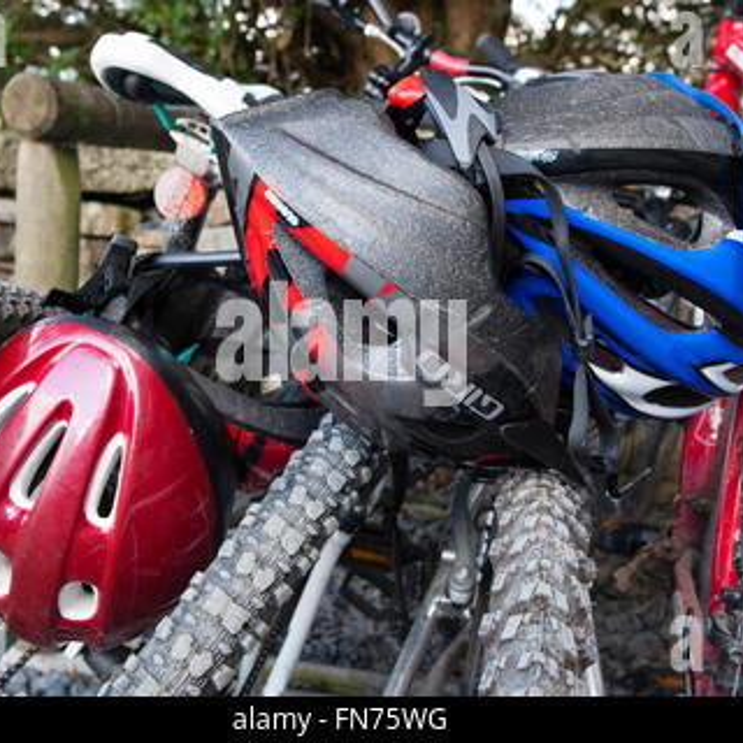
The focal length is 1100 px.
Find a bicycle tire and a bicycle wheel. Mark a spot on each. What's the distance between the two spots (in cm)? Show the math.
Bicycle tire: pixel (251, 574), depth ~ 70.5 cm
Bicycle wheel: pixel (539, 593), depth ~ 66.4 cm
Difference in the image plane ~ 17.8 cm
Depth difference = 70.5 - 66.4 = 4.1 cm
Distance = sqrt(difference in the image plane**2 + depth difference**2) = sqrt(17.8**2 + 4.1**2) = 18.3 cm
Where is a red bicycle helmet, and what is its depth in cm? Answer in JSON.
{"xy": [80, 484], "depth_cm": 76.1}
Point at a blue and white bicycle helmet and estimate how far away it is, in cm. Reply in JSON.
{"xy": [655, 233], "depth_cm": 69.7}
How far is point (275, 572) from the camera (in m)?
0.711
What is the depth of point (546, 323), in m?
0.728
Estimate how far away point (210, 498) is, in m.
0.812
